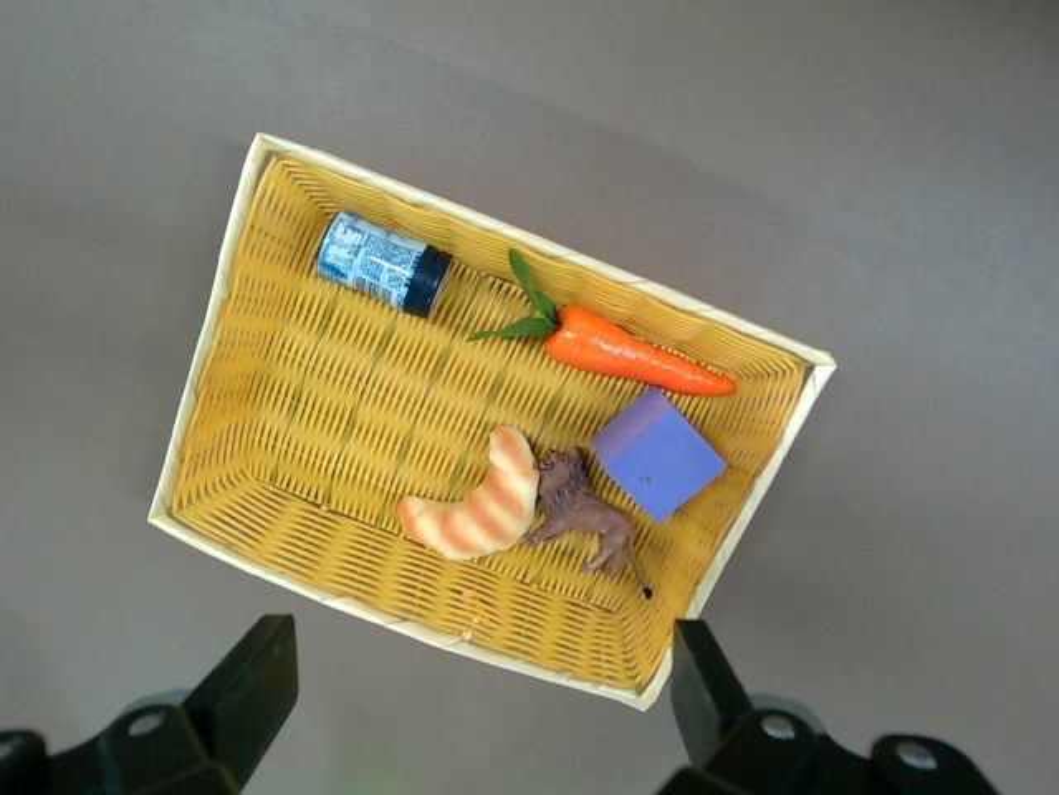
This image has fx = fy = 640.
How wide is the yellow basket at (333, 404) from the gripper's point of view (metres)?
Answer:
roughly 0.382 metres
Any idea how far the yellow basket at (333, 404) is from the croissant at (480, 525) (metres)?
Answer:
roughly 0.143 metres
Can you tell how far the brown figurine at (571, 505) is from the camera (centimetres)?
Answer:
roughly 47.2 centimetres
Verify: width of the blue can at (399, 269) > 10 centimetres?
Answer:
no
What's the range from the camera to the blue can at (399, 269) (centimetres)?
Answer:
roughly 40.7 centimetres
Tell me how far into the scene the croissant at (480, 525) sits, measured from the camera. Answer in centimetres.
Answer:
roughly 46.8 centimetres
